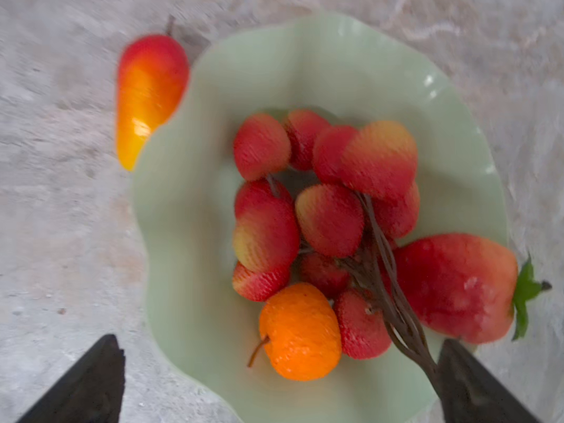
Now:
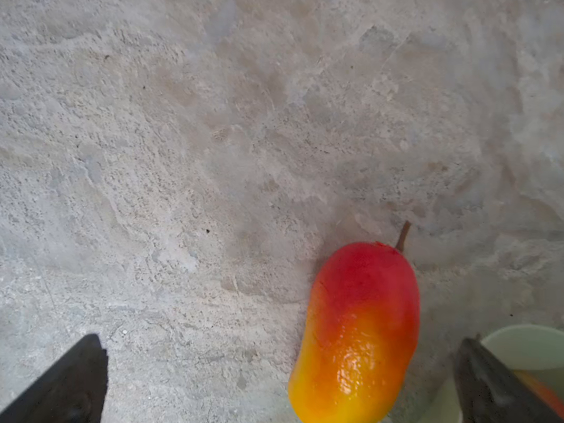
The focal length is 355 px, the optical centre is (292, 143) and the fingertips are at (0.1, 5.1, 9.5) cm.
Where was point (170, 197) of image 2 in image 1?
[0, 51]
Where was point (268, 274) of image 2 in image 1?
[92, 92]
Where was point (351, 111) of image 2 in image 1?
out of view
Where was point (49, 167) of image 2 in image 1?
out of view
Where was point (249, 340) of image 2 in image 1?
[89, 141]
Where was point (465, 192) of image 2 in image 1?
[236, 9]
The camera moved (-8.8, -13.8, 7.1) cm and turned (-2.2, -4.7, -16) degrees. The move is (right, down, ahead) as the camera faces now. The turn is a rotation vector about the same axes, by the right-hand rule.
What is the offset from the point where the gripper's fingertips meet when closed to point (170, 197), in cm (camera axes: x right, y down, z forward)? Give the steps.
Same point in image 1: (0, 51)
Lens distortion: small
Without the rotation = (0, 51) rotated by (2.2, 4.7, 16) degrees = (78, -28)
Disparity in y = -28 - 197 = -225 px
Pixels from centre = -28 - 143 = -171 px
Depth = (focal length · move down - pixels from centre · move ahead) / disparity = (355 · (-13.8) - (-171) · 7.1) / (-225) = (-4899 - (-1214.1)) / (-225) = -3684.9 / (-225) = 16.4 cm
Right of the camera ≈ -5.6 cm
Down from the camera ≈ 2.3 cm
Offset = (right, down, depth) - fingertips = (-5.6, 2.3, 16.4) - (0.1, 5.1, 9.5) = (-5.7, -2.8, 6.9) cm
Between the fingers? no
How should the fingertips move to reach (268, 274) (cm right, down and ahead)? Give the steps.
Same point in image 1: (92, 92)
Lens distortion: small
Without the rotation = (92, 92) rotated by (2.2, 4.7, 16) degrees = (149, 33)
Disparity in y = 33 - 274 = -241 px
Pixels from centre = 33 - 143 = -110 px
Depth = (focal length · move down - pixels from centre · move ahead) / disparity = (355 · (-13.8) - (-110) · 7.1) / (-241) = (-4899 - (-781)) / (-241) = -4118 / (-241) = 17.1 cm
Right of the camera ≈ -1.2 cm
Down from the camera ≈ 5.9 cm
Offset = (right, down, depth) - fingertips = (-1.2, 5.9, 17.1) - (0.1, 5.1, 9.5) = (-1.3, 0.8, 7.6) cm
Between the fingers? no
